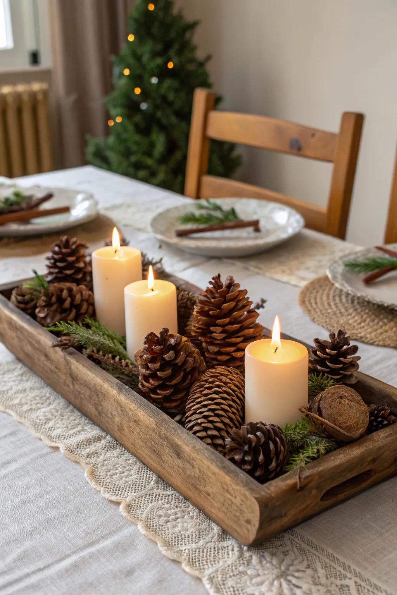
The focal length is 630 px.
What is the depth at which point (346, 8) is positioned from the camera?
8.22 feet

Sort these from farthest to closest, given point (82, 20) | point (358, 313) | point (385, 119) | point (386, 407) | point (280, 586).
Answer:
point (82, 20) > point (385, 119) > point (358, 313) > point (386, 407) > point (280, 586)

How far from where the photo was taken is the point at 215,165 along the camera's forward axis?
2.72 metres

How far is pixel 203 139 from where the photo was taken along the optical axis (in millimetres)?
1721

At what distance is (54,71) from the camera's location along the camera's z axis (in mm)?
3145

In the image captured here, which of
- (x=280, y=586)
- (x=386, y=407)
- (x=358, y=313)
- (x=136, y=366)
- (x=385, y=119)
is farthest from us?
(x=385, y=119)

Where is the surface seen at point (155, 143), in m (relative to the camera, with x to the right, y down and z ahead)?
(-0.19, -0.68, 2.74)

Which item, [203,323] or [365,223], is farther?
[365,223]

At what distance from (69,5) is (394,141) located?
65.8 inches

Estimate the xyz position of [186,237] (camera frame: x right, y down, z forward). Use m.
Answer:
(-0.02, -0.12, 1.22)

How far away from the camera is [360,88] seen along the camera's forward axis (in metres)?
2.55

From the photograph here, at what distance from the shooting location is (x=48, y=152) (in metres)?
3.16

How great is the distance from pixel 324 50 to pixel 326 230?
1.51 m

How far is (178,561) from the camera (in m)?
0.51

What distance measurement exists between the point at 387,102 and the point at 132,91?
1.07 m

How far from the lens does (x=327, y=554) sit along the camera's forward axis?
51cm

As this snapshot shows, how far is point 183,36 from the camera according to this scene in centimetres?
271

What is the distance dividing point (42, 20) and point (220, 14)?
87 centimetres

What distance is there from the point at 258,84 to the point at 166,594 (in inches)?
112

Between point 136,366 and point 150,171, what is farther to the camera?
point 150,171

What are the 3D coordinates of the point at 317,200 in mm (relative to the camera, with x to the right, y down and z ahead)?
(554, -450, 2910)

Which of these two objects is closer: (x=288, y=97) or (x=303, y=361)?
(x=303, y=361)

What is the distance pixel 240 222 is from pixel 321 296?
12.2 inches
